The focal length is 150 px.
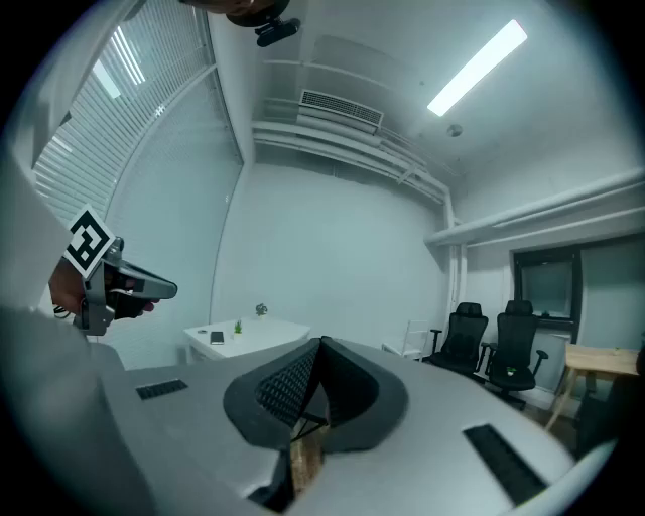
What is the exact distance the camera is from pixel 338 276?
1.850 metres

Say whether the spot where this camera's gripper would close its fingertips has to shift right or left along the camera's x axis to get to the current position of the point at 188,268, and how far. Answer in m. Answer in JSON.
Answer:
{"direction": "left", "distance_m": 0.964}

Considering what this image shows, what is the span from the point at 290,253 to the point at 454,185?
2.858m

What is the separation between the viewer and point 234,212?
4.898 ft

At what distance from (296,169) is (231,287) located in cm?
174.4

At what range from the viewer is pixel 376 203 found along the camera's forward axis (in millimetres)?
2084

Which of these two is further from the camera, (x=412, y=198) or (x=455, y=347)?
(x=412, y=198)

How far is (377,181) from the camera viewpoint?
2140mm

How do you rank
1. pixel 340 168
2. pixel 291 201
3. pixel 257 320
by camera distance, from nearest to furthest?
pixel 257 320
pixel 291 201
pixel 340 168

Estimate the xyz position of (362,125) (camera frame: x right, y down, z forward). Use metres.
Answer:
(0.438, -1.549, 1.329)

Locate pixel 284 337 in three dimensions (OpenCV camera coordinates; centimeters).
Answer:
(-27.6, 53.0, 100.4)

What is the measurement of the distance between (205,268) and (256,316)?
2.176ft

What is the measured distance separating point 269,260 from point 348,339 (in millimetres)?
1375

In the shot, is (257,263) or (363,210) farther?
(363,210)

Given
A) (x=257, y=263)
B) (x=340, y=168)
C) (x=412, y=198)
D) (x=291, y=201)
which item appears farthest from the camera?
(x=412, y=198)

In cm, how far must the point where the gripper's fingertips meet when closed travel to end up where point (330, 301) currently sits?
174.5

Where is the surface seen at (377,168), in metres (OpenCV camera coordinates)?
(0.740, -1.293, 1.817)

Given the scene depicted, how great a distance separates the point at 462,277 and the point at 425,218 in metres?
1.158

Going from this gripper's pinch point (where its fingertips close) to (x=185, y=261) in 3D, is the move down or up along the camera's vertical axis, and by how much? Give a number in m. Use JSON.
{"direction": "up", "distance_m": 0.064}

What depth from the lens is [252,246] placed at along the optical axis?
1.679 metres

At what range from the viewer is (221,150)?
3.105 ft

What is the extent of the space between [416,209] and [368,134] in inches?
58.12

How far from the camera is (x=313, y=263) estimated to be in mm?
1806

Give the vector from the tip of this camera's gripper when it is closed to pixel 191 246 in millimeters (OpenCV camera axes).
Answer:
(-944, -174, 786)

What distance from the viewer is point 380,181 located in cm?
215.1

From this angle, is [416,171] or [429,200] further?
[429,200]

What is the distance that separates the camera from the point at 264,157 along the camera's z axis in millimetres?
1803
